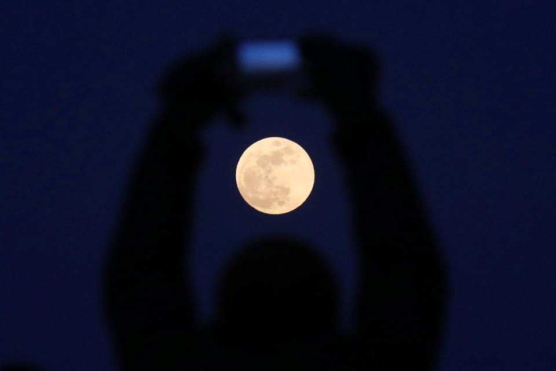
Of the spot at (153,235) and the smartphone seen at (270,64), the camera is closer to the spot at (153,235).
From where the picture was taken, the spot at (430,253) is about 74.0 cm away.
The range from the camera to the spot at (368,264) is 76.5 cm.
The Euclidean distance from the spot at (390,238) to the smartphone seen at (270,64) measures 35.5 cm.
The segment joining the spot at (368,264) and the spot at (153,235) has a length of 28.1 cm.
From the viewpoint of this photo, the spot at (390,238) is 74.8 cm away.
